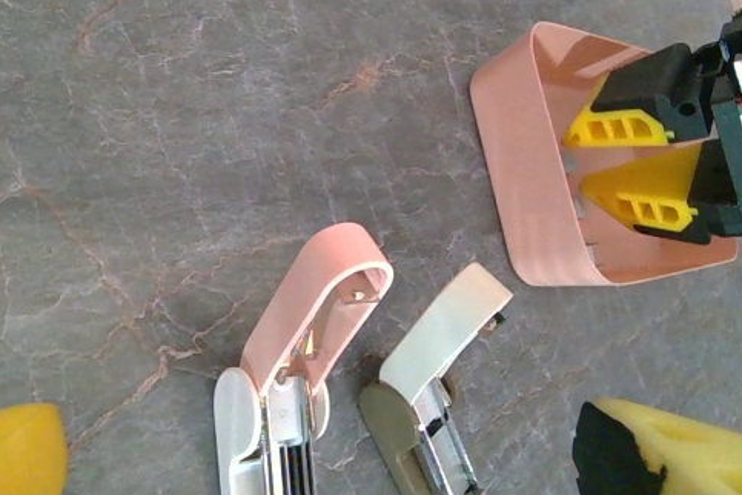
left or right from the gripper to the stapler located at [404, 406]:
right
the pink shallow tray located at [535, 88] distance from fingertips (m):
0.230
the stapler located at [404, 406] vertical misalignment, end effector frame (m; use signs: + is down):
0.077
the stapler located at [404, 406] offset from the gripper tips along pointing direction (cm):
8.6
